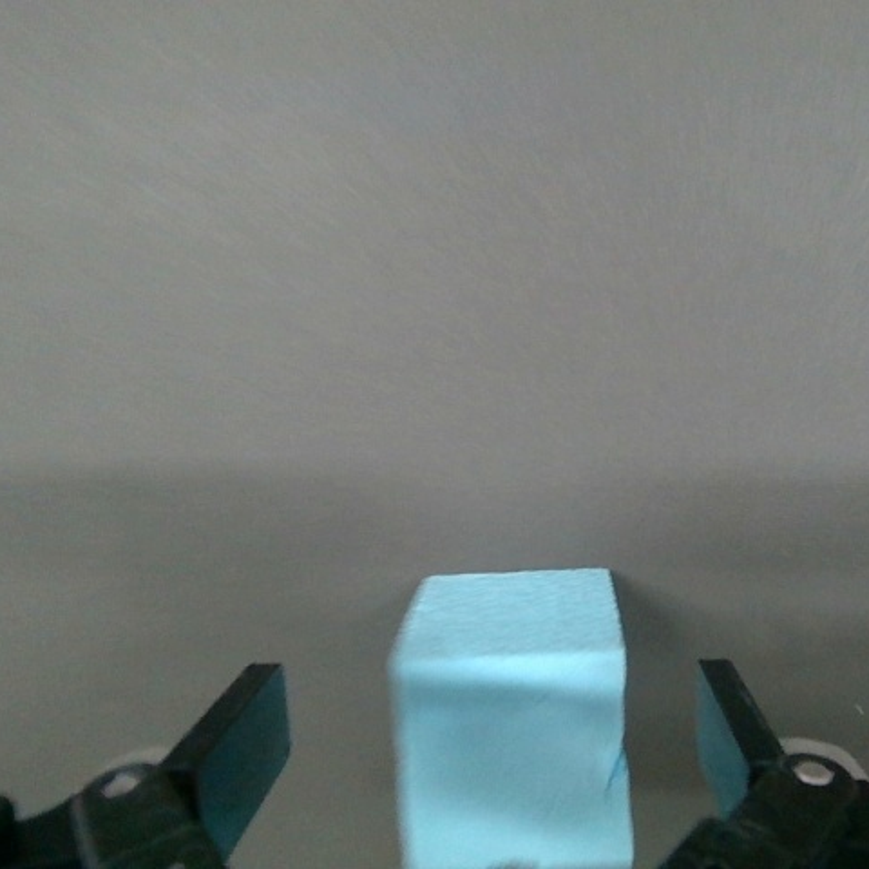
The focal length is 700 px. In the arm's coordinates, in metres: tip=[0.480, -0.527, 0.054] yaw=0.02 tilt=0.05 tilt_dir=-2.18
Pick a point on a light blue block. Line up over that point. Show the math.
Light blue block: pixel (509, 717)
Spot straight below the gripper: (496, 693)
Error right in the picture ≈ 0.003 m
Error up in the picture ≈ -0.006 m
Picture right, in the arm's axes = (cos(yaw), sin(yaw)) = (cos(0.02), sin(0.02)) = (1.000, 0.020)
Picture up, in the arm's axes = (-sin(yaw), cos(yaw)) = (-0.020, 1.000)
Move = error right * picture right + error up * picture up = 0.003 * (1.000, 0.020) + (-0.006) * (-0.020, 1.000) = (0.003, -0.006) m
Target = tip + move = (0.480, -0.527) + (0.003, -0.006) = (0.483, -0.533) m
Distance to move = sqrt(0.003^2 + (-0.006)^2) = 0.007 m
Lined up to begin with (within 0.02 m)? 0.007 < 0.02, so yes
